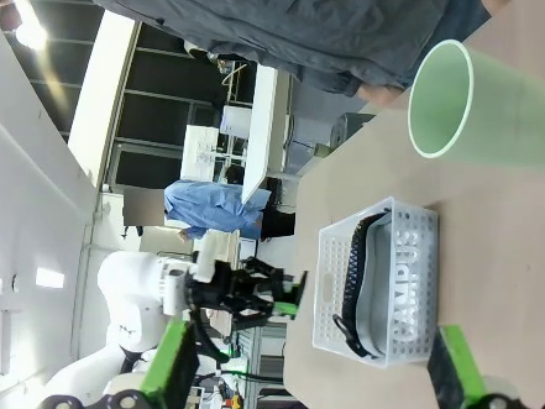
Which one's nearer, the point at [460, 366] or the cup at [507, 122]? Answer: point at [460, 366]
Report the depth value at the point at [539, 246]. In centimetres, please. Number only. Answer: 40.7
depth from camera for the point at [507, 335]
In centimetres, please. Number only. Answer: 44.8
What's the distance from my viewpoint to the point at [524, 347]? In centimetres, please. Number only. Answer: 41.2
